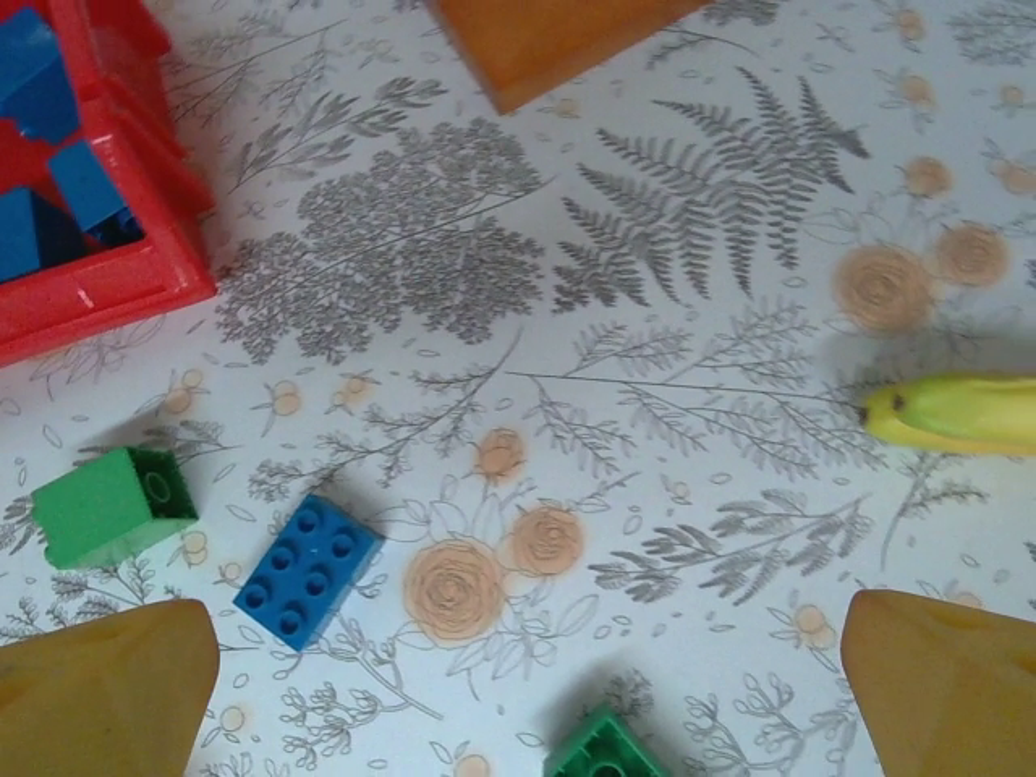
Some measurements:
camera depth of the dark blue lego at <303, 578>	23 cm
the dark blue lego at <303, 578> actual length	5 cm
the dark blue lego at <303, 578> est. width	3 cm
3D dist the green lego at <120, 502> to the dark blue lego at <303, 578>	7 cm
